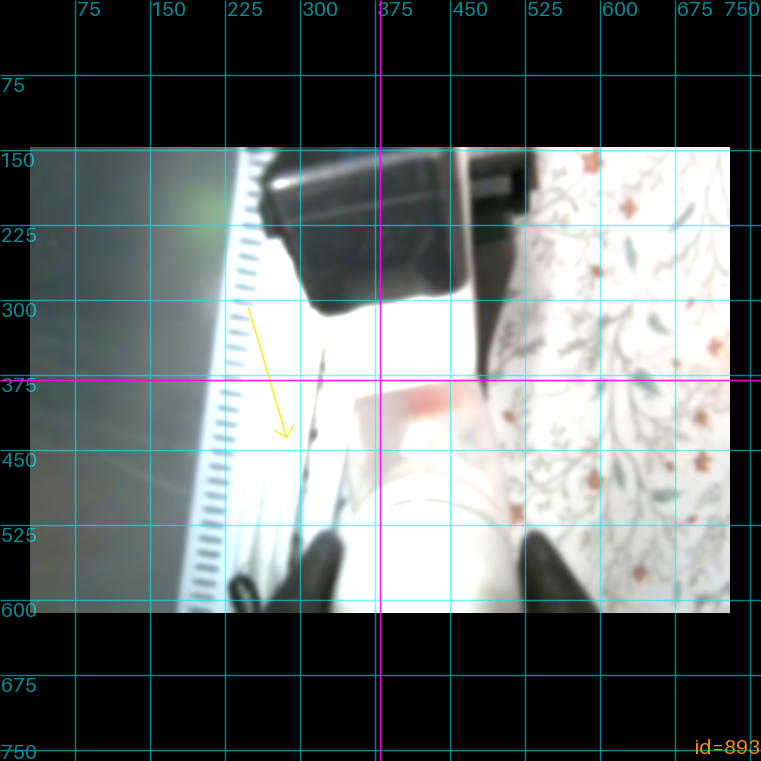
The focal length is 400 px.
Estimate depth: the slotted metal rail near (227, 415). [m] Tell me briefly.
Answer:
Roughly 0.310 meters.
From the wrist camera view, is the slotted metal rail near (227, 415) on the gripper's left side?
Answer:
Yes
